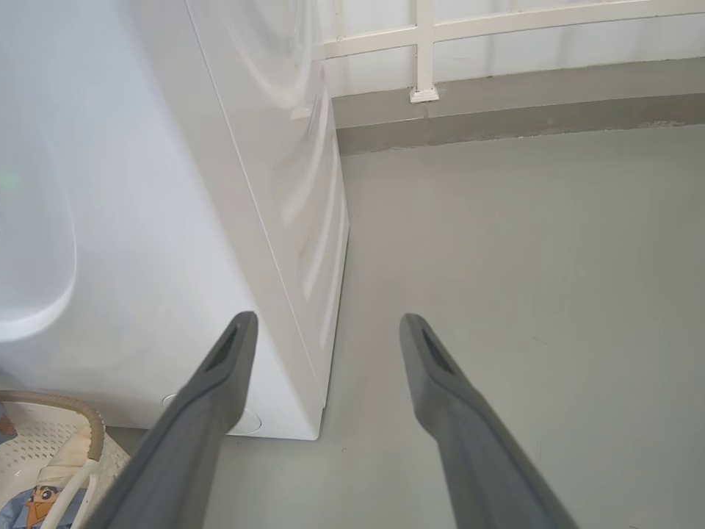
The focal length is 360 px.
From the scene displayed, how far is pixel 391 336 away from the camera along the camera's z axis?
50.9 cm

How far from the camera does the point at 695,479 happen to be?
1.143ft

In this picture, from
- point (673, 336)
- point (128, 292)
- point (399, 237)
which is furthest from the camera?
point (399, 237)

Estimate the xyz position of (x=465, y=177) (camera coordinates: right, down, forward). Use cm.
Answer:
(23.2, -18.0, 77.6)

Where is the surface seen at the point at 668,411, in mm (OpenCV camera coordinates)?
(328, 153, 397)

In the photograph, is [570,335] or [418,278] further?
[418,278]

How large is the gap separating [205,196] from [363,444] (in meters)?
0.34

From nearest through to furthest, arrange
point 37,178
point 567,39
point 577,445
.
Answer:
point 37,178, point 577,445, point 567,39

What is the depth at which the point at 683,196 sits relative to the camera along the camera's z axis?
64.1cm

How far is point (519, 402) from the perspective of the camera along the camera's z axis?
1.389 ft

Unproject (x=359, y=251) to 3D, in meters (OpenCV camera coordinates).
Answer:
(0.010, -0.023, 0.643)

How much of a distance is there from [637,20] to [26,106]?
121.7 centimetres

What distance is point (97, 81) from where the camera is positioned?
13.9 cm

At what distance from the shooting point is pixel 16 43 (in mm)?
129

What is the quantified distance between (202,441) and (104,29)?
0.501ft

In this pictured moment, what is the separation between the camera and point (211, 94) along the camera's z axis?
0.18m

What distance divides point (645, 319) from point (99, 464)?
622 millimetres

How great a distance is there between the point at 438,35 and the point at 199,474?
3.267ft

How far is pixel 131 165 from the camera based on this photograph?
16.6cm

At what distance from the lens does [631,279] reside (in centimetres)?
52.9

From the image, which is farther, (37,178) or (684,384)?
(684,384)

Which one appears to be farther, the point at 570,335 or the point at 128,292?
the point at 570,335

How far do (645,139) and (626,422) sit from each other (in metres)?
0.66
